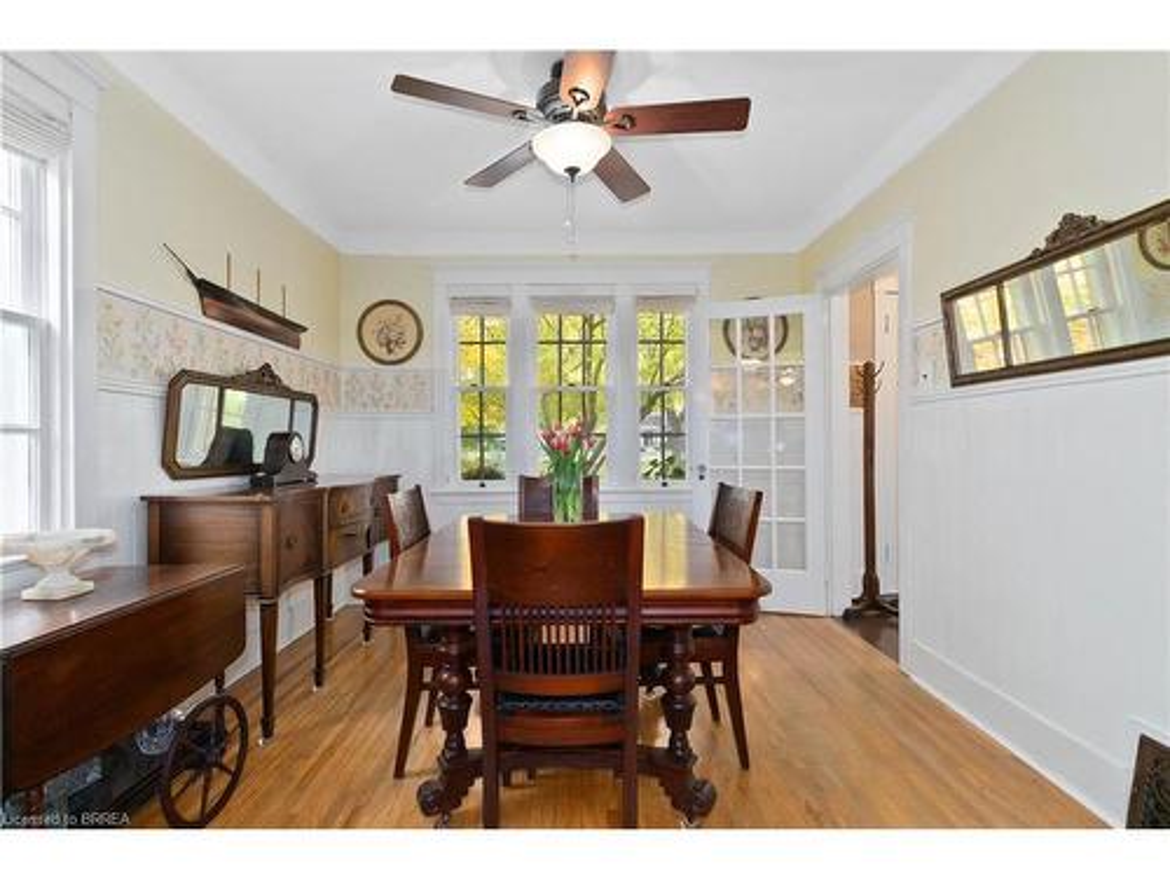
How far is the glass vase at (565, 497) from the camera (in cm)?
226.0
